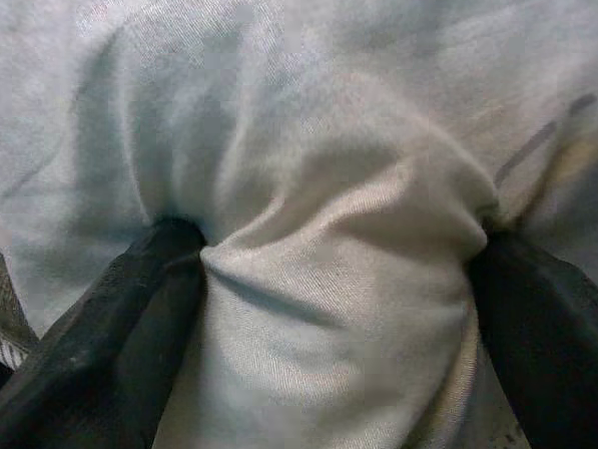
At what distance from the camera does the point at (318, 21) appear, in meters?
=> Maybe 0.065 m.
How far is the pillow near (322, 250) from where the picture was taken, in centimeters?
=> Roughly 7.3 cm from the viewpoint.
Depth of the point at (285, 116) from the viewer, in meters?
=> Depth: 0.069 m.
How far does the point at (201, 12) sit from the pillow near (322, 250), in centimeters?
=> Approximately 4.4 cm.
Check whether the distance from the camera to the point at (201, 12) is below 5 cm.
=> No
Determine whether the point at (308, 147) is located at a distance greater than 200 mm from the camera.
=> No
